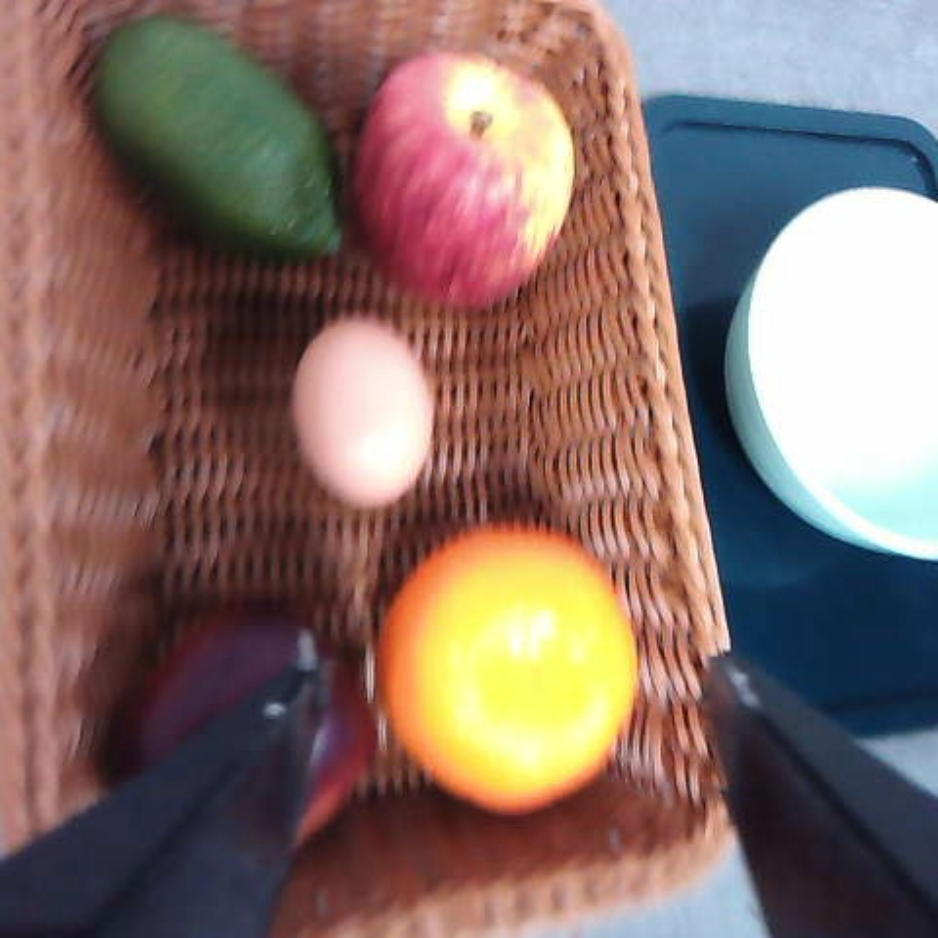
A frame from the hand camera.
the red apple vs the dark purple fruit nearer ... the dark purple fruit
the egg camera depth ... 10.6 inches
